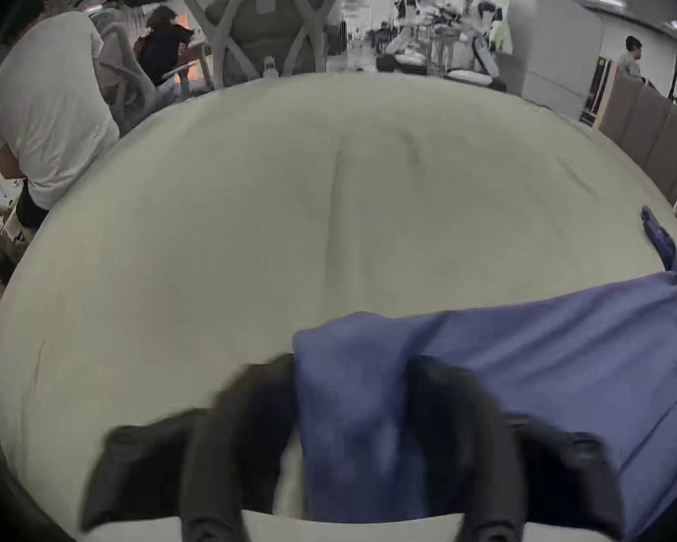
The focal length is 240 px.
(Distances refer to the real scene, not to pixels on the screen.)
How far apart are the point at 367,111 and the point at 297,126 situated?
116 millimetres

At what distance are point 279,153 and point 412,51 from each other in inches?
147.43

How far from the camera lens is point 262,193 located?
7.58 inches

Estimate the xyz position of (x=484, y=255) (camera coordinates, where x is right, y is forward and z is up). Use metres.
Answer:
(0.098, 0.139, 0.009)

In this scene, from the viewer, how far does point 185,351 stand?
11.5cm

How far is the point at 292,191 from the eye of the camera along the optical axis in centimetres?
19.0

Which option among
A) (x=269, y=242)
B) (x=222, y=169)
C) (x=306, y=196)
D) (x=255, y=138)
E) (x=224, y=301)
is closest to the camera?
(x=224, y=301)

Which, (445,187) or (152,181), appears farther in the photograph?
(152,181)

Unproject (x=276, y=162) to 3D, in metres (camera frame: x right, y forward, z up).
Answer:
(-0.066, 0.223, 0.111)

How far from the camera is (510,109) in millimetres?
382

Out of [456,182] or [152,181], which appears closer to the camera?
[456,182]

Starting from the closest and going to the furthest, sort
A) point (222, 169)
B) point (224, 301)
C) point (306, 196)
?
point (224, 301)
point (306, 196)
point (222, 169)

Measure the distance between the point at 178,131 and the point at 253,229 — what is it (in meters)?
0.438

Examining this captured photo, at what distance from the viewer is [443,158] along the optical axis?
0.701 ft

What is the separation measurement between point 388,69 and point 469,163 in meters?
3.355

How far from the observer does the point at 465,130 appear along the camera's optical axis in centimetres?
26.8

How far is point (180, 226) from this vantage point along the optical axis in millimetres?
178

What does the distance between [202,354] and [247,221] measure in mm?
102

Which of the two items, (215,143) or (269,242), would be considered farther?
(215,143)

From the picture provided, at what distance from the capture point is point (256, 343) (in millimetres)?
117

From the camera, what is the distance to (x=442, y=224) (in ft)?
0.517

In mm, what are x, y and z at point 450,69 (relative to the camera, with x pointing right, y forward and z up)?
(1200, 1769, 2209)

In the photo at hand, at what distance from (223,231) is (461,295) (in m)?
0.170
